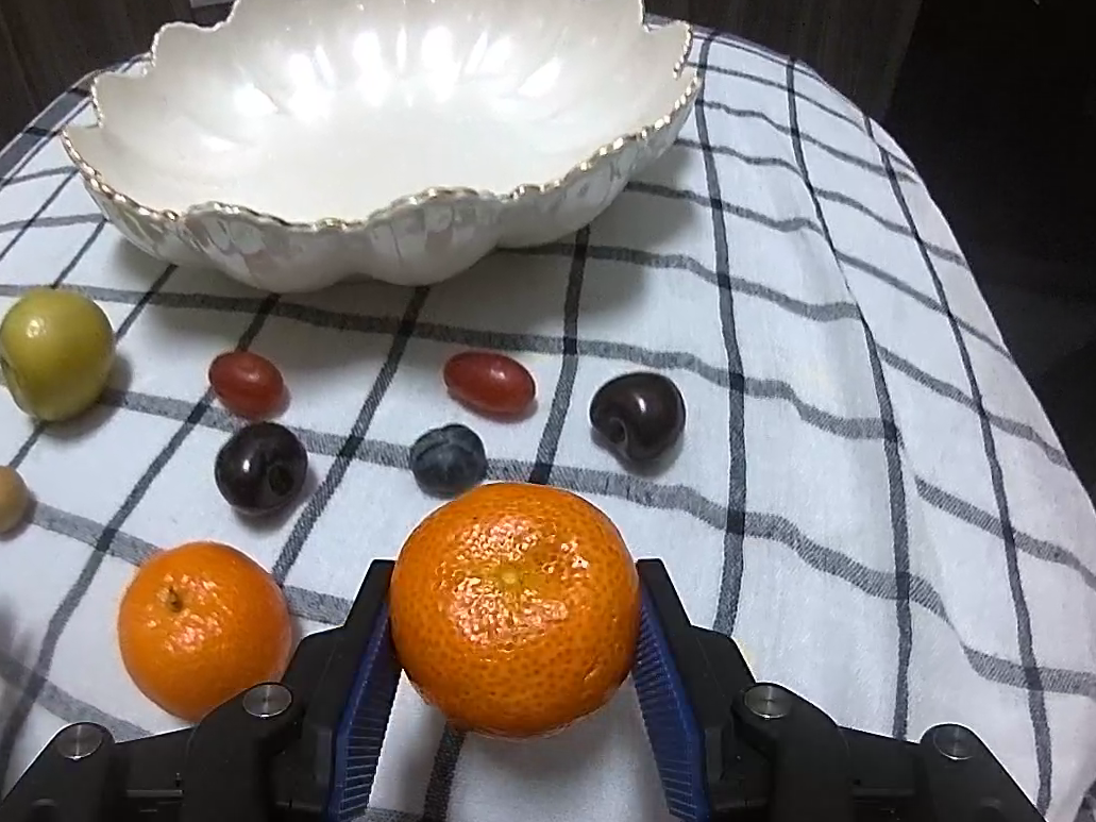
Any idea how wide the orange at x=515, y=590 is? I need it in metres. No need to be exact. Answer: 0.04
Quick one: depth of the checked cloth? I need it in metres. No need to be exact. Answer: 0.18
Where along the depth axis is the yellow-green fruit at x=54, y=336, counting from the camera? I need it in metres. No need to be exact. Answer: 0.18
